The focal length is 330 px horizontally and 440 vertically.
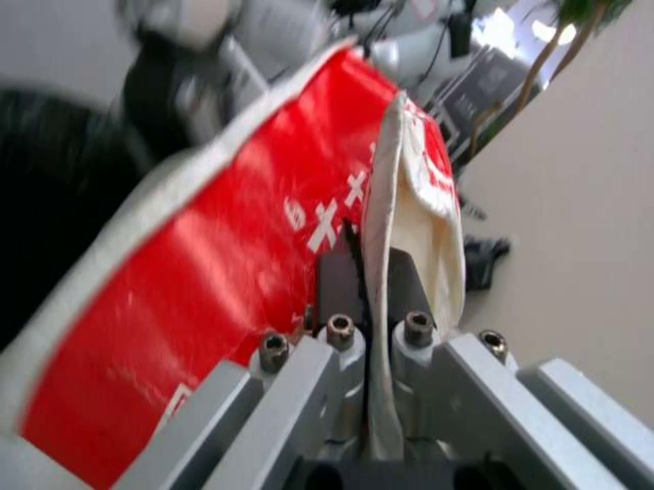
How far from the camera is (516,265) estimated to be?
53.13 inches

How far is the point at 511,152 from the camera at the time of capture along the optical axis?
1.68 m

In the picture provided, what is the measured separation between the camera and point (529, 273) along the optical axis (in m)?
1.28

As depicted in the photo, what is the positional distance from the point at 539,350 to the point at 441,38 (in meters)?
0.83

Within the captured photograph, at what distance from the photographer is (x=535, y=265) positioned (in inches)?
50.56

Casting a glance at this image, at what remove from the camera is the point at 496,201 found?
1593mm

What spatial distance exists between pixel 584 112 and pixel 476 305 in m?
0.81

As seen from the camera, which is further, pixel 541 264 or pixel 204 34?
pixel 541 264

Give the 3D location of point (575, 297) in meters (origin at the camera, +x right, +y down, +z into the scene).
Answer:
(0.833, 0.136, 1.121)

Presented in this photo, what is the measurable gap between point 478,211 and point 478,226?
0.245 ft

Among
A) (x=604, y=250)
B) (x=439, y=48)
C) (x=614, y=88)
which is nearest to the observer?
(x=439, y=48)

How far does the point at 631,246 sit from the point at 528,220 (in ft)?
1.22

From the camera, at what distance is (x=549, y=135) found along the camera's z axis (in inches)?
60.84

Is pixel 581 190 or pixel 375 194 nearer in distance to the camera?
pixel 375 194

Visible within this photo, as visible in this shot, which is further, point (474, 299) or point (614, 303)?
point (474, 299)

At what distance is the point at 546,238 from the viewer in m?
1.30

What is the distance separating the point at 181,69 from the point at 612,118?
5.642 ft

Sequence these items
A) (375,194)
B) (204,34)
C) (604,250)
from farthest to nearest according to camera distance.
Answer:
1. (604,250)
2. (204,34)
3. (375,194)

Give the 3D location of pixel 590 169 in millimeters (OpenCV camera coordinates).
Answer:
(1024, -217, 1300)

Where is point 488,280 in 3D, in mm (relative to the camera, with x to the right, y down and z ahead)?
(669, 115, 1395)

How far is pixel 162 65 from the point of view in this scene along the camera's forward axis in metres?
0.16

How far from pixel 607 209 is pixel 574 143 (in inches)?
13.29

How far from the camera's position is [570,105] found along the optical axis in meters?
1.53
